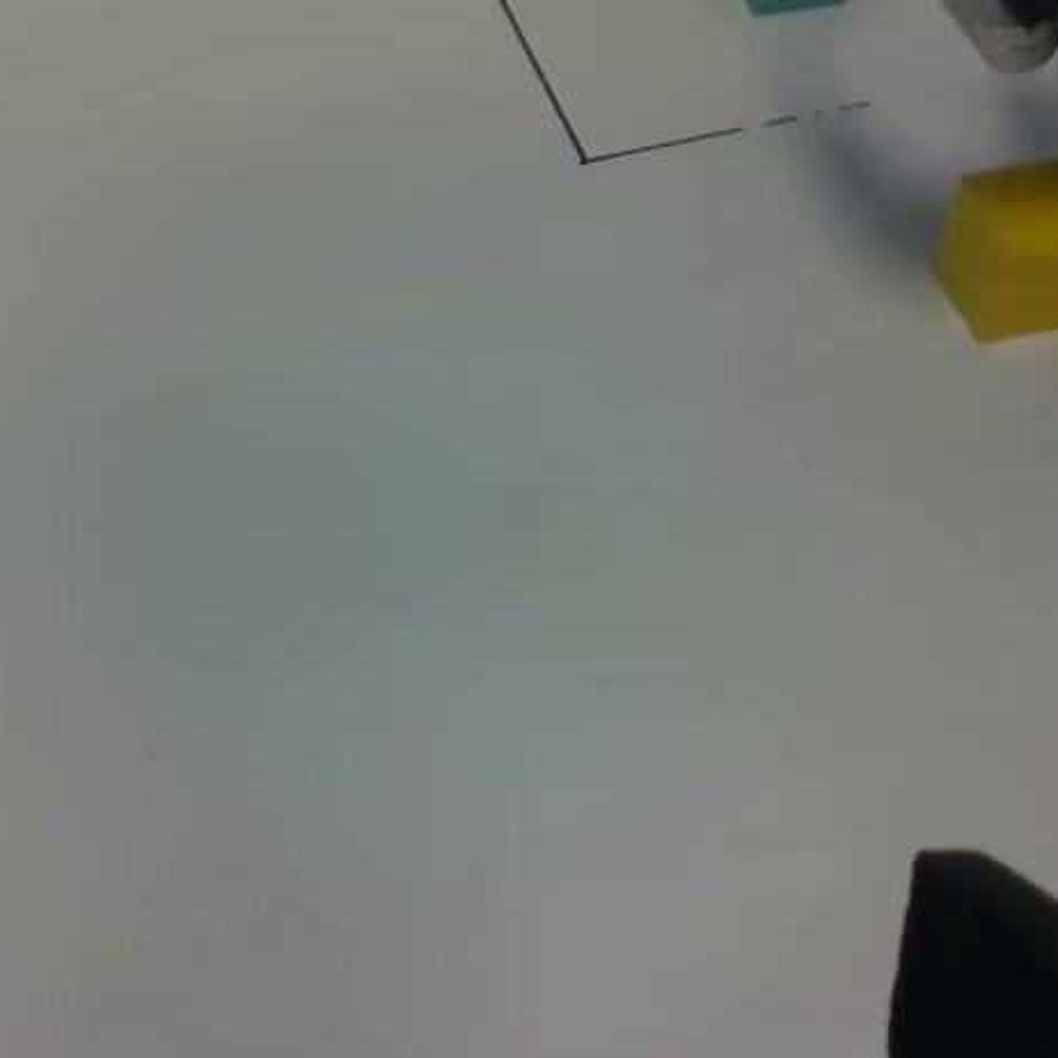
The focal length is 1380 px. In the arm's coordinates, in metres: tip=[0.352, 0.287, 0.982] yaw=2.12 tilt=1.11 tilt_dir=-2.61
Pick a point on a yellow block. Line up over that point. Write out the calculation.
Yellow block: at (1031, 250)
Where the gripper would land: below the image
Error right in the image ~ 0.200 m
Error up in the image ~ 0.298 m
Image right, in the arm's axes = (cos(yaw), sin(yaw)) = (cos(2.12), sin(2.12)) = (-0.522, 0.853)
Image up, in the arm's axes = (-sin(yaw), cos(yaw)) = (-0.853, -0.522)
Move = error right * image right + error up * image up = 0.200 * (-0.522, 0.853) + 0.298 * (-0.853, -0.522) = (-0.359, 0.015) m
Goal = tip + move = (0.352, 0.287) + (-0.359, 0.015) = (-0.007, 0.302) m
Length of the move = sqrt((-0.359)**2 + 0.015**2) = 0.359 m
Lined up to begin with (within 0.02 m)? 0.359 >= 0.02, so no
